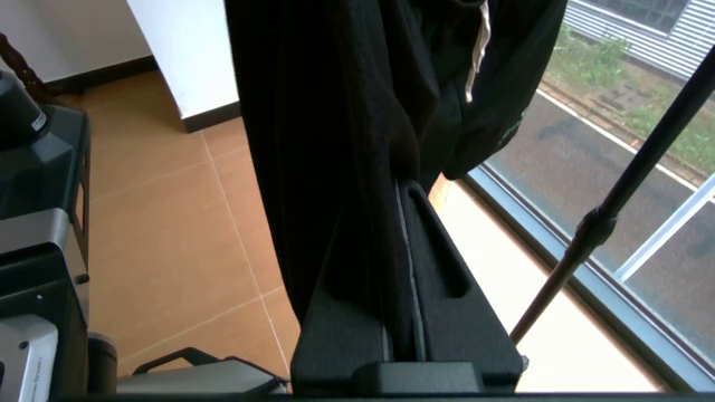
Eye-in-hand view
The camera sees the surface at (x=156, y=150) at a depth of 1.72 m.
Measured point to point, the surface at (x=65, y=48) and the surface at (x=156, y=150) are 0.85 m apart.
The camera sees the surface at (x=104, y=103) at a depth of 2.00 m.
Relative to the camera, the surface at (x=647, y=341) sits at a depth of 1.03 m.
